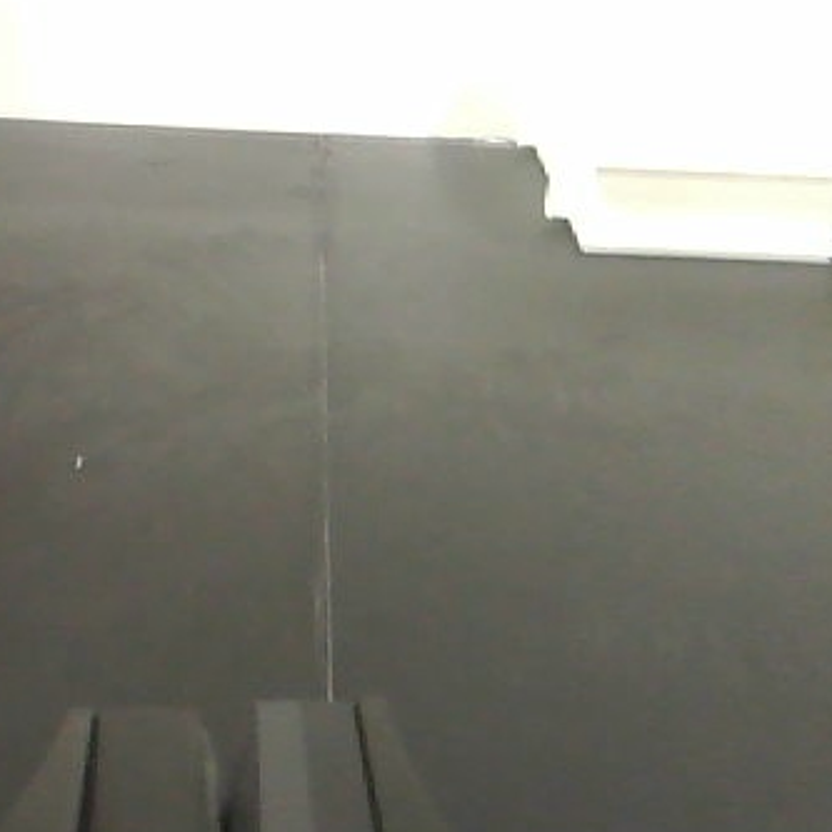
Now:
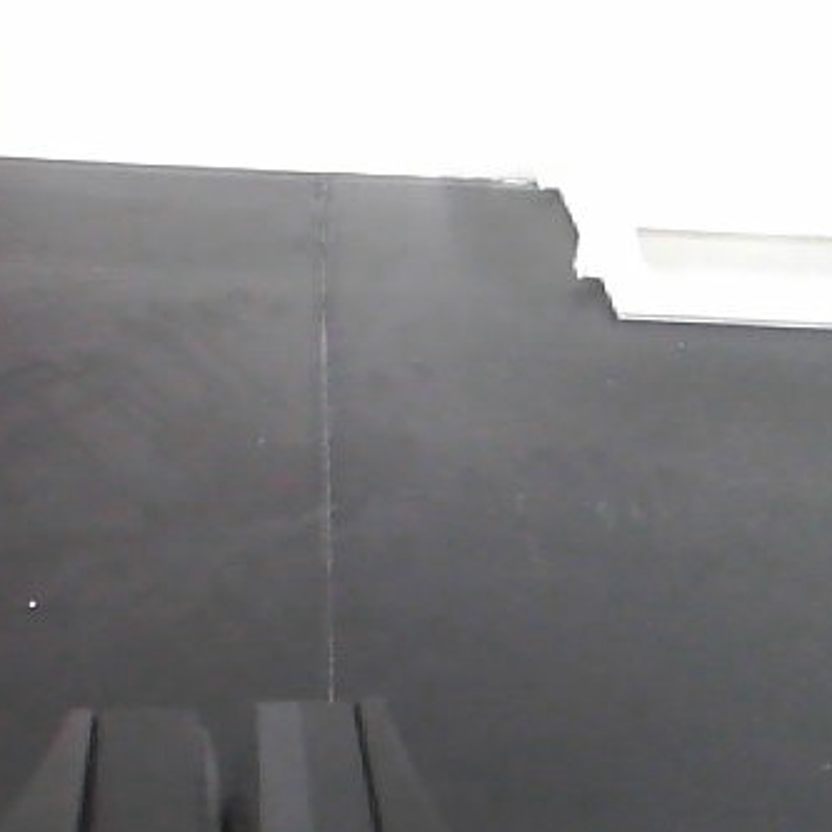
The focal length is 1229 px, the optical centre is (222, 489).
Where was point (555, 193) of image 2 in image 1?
[531, 149]
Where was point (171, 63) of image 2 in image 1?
[185, 34]
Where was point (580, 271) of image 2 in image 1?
[550, 212]
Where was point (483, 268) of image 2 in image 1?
[465, 212]
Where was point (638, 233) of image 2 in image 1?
[598, 173]
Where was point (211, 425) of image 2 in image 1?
[224, 334]
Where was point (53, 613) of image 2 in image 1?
[95, 469]
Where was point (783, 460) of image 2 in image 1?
[716, 361]
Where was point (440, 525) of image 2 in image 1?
[420, 408]
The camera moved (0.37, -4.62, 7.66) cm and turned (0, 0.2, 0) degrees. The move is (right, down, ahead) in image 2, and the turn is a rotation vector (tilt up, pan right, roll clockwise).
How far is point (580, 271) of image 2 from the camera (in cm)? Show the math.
Same point in image 1: (550, 212)
Lens distortion: small
Corrected for the turn = (550, 212) rotated by (0, -0.2, 0) degrees = (545, 212)
Disparity in y = 212 − 271 = -59 px
Pixels from centre = 212 − 489 = -277 px
Depth = (focal length × move down − pixels from centre × move ahead) ÷ disparity = (1229 × (-4.62) − (-277) × 7.66) ÷ (-59) = (-5677.98 − (-2121.82)) ÷ (-59) = -3556.16 ÷ (-59) = 60.3 cm
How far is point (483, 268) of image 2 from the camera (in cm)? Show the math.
Same point in image 1: (465, 212)
Lens distortion: small
Corrected for the turn = (465, 212) rotated by (0, -0.2, 0) degrees = (461, 212)
Disparity in y = 212 − 268 = -56 px
Pixels from centre = 212 − 489 = -277 px
Depth = (focal length × move down − pixels from centre × move ahead) ÷ disparity = (1229 × (-4.62) − (-277) × 7.66) ÷ (-56) = (-5677.98 − (-2121.82)) ÷ (-56) = -3556.16 ÷ (-56) = 63.5 cm
